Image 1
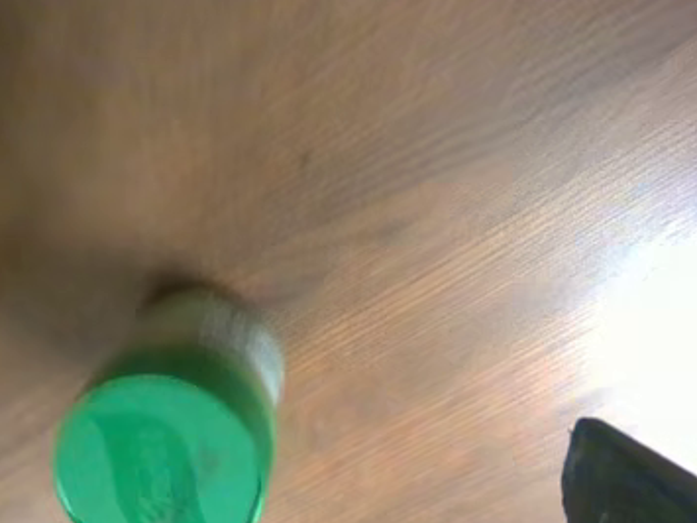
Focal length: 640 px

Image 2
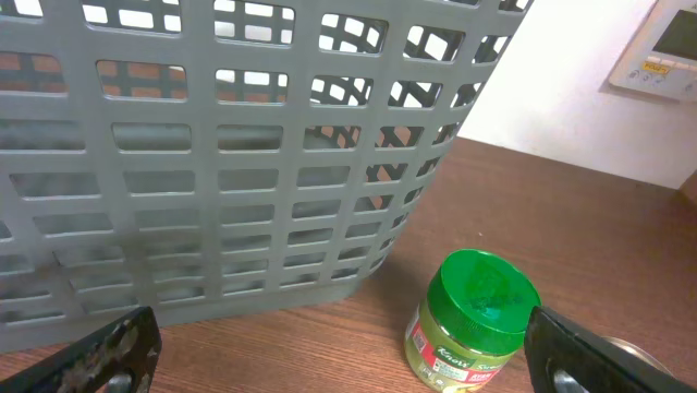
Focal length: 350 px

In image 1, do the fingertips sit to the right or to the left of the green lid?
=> right
